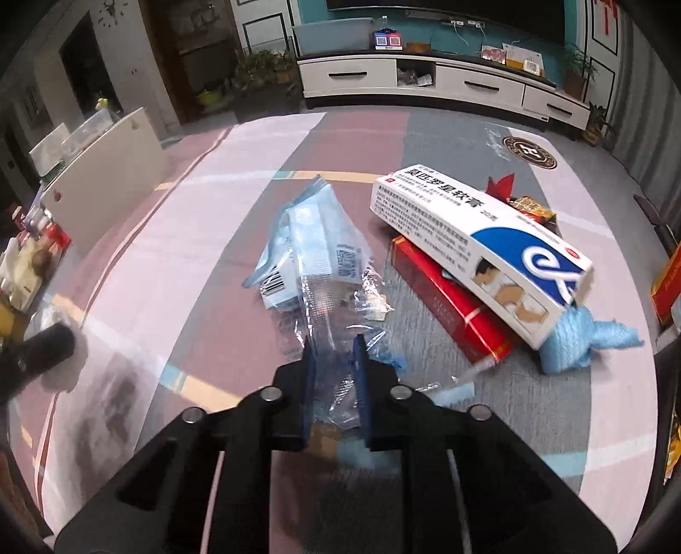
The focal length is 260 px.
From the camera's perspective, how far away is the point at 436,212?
0.125 metres

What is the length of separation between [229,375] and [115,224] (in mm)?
300

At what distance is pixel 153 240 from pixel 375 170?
236 mm

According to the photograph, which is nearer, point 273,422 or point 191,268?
point 273,422

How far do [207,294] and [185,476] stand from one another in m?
0.147

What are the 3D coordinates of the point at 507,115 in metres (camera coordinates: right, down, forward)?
(1.128, -1.070, 1.210)

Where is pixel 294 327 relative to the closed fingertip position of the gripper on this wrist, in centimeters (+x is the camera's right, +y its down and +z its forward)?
(-2.6, -0.7, 2.1)

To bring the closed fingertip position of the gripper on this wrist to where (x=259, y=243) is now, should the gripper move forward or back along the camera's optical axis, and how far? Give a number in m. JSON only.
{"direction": "forward", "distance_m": 0.065}

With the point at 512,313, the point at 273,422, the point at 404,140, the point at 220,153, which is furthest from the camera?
the point at 220,153

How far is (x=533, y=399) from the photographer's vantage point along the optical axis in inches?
4.08

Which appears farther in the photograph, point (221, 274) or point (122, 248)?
point (122, 248)

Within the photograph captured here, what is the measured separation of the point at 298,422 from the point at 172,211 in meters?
0.276

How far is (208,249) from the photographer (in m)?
0.199

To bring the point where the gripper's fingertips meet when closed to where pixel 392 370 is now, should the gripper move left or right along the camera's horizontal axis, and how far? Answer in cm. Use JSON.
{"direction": "right", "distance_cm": 2.0}

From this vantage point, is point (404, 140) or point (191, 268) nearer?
point (191, 268)

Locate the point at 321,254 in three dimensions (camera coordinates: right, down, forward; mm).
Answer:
(-7, -11, 123)

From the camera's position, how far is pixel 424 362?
0.423 ft

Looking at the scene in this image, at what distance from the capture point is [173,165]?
0.319m

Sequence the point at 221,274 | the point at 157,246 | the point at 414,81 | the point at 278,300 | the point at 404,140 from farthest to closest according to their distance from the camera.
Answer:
the point at 414,81 > the point at 404,140 > the point at 157,246 > the point at 221,274 > the point at 278,300

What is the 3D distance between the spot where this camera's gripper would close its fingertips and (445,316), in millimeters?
59

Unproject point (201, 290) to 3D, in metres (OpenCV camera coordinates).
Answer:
(-0.101, 0.010, 0.175)

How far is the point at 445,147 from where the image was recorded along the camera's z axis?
0.251 metres

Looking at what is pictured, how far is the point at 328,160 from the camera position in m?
0.255

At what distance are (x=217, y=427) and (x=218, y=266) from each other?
5.68 inches

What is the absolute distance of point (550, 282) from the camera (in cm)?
8.3

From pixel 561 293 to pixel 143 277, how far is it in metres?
0.294

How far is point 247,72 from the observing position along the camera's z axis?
1336 millimetres
